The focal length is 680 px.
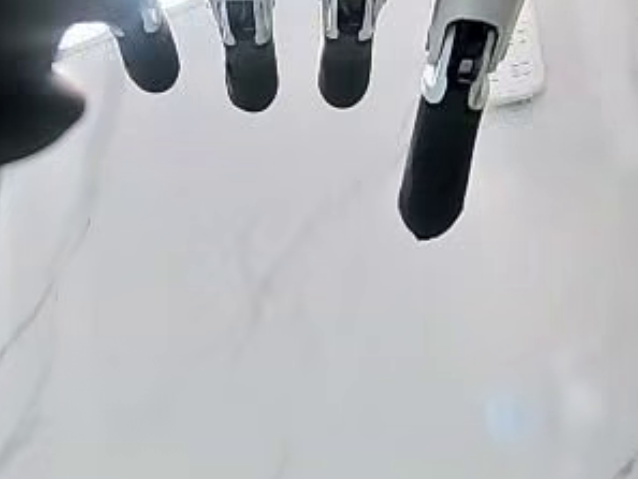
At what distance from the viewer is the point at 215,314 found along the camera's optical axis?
95.9 centimetres

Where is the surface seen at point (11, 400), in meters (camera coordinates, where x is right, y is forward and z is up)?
(-0.498, 1.101, -0.261)

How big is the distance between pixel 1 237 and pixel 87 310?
0.23 metres

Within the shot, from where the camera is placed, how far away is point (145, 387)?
100.3cm

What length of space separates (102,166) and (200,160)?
191 millimetres

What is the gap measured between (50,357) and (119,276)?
182 mm

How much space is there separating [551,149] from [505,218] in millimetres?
98

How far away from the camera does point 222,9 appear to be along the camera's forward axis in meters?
0.15

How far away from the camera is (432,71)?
0.14 metres

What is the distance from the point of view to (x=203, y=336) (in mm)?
965

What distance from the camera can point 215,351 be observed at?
3.131ft

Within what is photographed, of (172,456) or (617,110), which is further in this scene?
(172,456)

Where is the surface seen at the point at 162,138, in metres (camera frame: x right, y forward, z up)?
(-0.242, 1.029, 0.156)

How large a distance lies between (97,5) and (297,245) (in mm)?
855

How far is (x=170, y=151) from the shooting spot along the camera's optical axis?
3.348ft

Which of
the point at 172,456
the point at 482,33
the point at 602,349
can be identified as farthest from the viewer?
the point at 172,456

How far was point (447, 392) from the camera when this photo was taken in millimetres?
838

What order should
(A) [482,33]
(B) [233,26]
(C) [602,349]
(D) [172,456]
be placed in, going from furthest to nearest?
(D) [172,456]
(C) [602,349]
(B) [233,26]
(A) [482,33]

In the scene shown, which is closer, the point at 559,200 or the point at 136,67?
the point at 136,67

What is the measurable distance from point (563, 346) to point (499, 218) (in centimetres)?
16.5

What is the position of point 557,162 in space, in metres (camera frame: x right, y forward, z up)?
(0.284, 0.814, 0.093)

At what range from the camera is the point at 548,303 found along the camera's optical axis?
804mm
